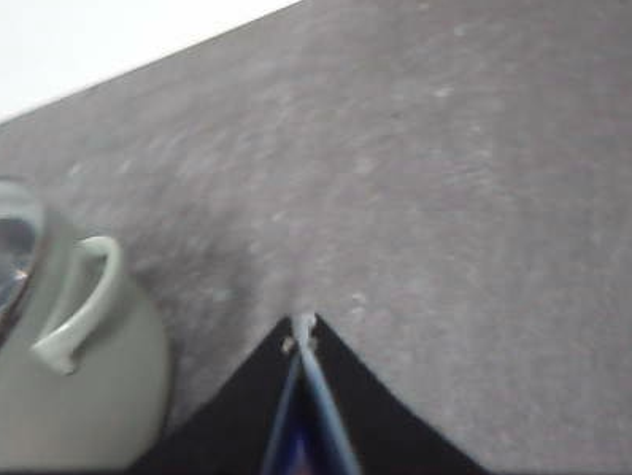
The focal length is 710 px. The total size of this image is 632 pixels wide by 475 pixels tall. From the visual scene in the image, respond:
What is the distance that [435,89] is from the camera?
0.549 metres

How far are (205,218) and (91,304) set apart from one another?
24.3cm

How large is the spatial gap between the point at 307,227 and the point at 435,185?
9.5 cm

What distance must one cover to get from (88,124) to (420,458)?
31.72 inches

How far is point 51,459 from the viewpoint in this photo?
0.345 metres

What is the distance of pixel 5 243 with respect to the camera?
45.2cm

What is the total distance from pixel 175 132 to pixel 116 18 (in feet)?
0.789

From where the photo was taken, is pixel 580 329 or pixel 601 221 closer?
pixel 580 329

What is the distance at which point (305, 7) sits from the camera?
775 mm

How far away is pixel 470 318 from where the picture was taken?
38.6 cm

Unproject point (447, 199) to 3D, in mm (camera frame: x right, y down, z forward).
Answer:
(84, -25, 459)

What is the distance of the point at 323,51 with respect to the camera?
0.681 metres

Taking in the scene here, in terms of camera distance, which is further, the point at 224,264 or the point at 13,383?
the point at 224,264

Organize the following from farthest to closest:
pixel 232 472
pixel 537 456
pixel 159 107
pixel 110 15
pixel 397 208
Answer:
1. pixel 110 15
2. pixel 159 107
3. pixel 397 208
4. pixel 537 456
5. pixel 232 472

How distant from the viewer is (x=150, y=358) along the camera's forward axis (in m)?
0.412

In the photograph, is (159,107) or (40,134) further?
(40,134)

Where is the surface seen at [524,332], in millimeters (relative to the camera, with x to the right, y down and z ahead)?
(105, 48, 366)

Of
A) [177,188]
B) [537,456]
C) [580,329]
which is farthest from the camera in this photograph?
[177,188]

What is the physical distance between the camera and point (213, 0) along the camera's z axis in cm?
82.2

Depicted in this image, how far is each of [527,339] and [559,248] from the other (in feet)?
0.194

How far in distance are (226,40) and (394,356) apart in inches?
20.95

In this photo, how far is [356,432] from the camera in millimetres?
89

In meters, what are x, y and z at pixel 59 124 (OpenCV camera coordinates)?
(-0.314, -0.138, 0.866)
